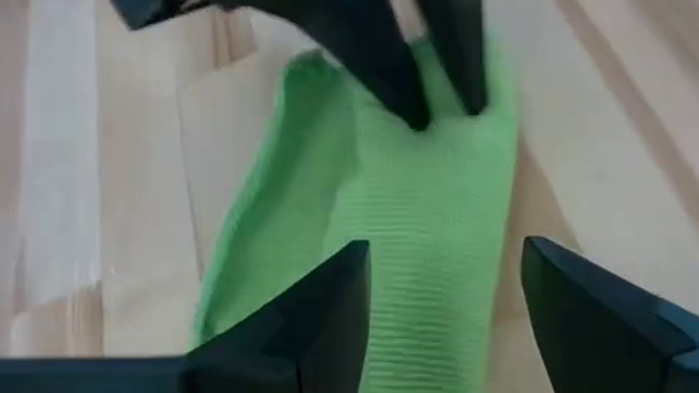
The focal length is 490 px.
What distance separates pixel column 570, row 14 from the camera (cm)? Number only. 18.6
Pixel column 34, row 190 is it farther from camera than pixel column 70, row 2? No
From where the camera is, is pixel column 456, row 76 the more distant one compared to pixel column 333, row 337? Yes
Range to pixel column 327, row 307 (cm)? Number only. 7.3
Quick check: how far is pixel column 327, row 307 from pixel column 570, row 14 (cm)? Number only. 17.1
